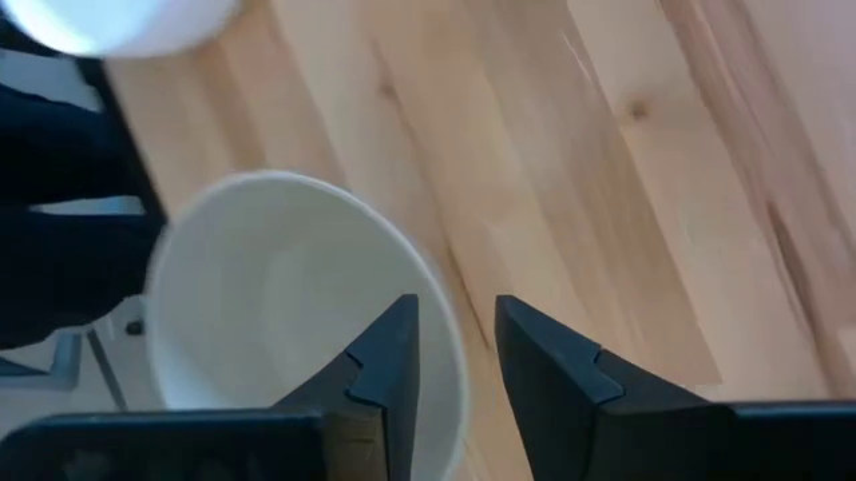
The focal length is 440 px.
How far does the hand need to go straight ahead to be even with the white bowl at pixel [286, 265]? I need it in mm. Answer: Approximately 130 millimetres.
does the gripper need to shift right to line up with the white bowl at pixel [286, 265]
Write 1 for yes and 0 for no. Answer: 0
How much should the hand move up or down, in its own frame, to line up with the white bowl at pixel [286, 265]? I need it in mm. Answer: Down 44 millimetres.
